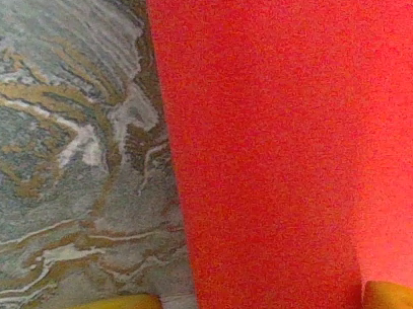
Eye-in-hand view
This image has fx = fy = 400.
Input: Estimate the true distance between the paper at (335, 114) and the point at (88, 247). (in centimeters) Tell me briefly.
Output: My estimate is 5.7 cm.
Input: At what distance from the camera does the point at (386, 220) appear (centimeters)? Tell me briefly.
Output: 9.0 cm or so.
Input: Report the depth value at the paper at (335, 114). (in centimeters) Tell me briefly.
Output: That's 7.9 cm.
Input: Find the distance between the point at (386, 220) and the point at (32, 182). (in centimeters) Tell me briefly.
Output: Close to 7.6 cm.
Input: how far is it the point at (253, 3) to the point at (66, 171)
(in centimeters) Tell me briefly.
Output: It's about 4.7 cm.
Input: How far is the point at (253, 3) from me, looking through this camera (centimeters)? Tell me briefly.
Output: Roughly 7.0 cm.
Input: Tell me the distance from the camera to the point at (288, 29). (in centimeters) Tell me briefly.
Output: Maybe 7.3 cm.
